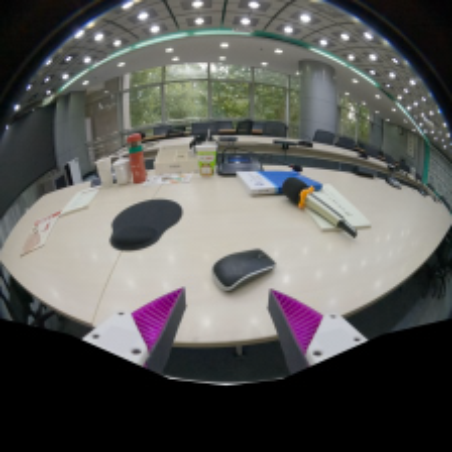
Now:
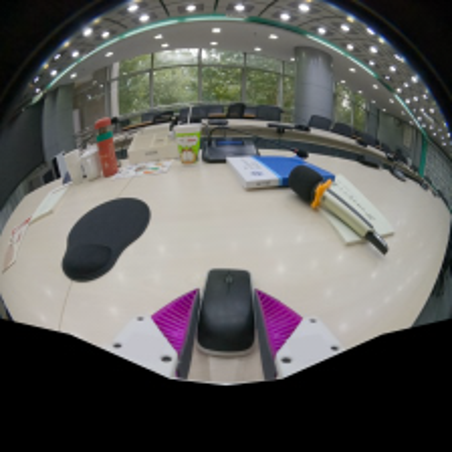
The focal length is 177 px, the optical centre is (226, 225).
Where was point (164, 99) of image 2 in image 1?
[174, 112]
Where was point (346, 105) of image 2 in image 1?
[351, 118]
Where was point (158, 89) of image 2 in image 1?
[168, 102]
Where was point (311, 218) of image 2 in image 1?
[298, 215]
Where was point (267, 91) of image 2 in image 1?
[274, 105]
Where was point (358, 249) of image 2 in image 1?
[332, 234]
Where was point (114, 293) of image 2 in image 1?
[160, 255]
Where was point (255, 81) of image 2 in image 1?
[263, 95]
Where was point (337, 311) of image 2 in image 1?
[311, 268]
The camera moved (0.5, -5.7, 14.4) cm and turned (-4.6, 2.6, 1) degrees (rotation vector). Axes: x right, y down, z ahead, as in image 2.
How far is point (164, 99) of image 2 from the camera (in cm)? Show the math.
Match in image 1: (174, 112)
Lens distortion: too large to triangulate
Depth by eye ≈ 375.3 cm
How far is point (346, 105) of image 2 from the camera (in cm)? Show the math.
Match in image 1: (351, 118)
Lens distortion: too large to triangulate
Depth by eye ≈ 368.9 cm
